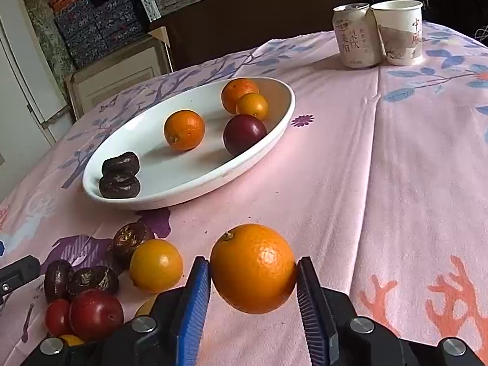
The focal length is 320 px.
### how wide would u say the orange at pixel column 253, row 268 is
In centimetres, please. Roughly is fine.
about 3 centimetres

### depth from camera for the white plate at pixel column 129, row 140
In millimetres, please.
about 404 millimetres

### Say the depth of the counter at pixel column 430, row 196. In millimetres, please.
about 191 millimetres

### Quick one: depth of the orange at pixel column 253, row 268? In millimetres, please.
about 110 millimetres

